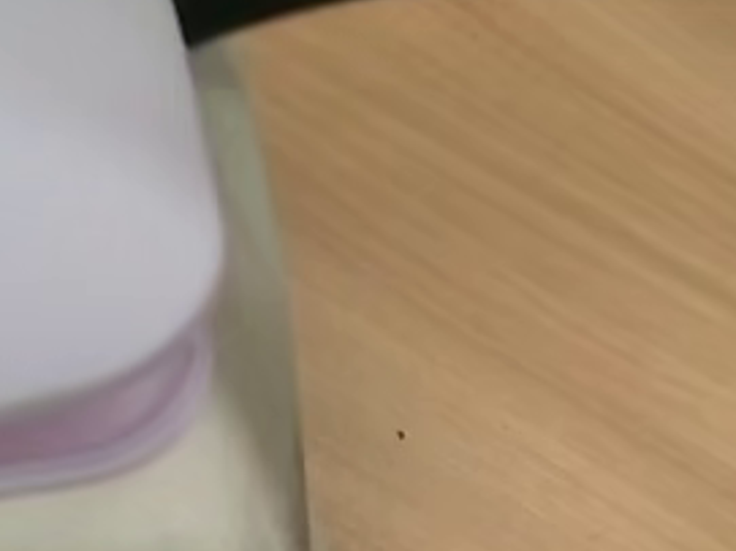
The 3D distance between the spot at pixel (x=104, y=435) and the spot at pixel (x=186, y=232) comes to 1.9cm.
Between the spot at pixel (x=511, y=506) and the spot at pixel (x=44, y=134), the distance is 14.1cm.
Between the spot at pixel (x=9, y=23) and the spot at pixel (x=715, y=28), the object deeper in the scene is the spot at pixel (x=715, y=28).
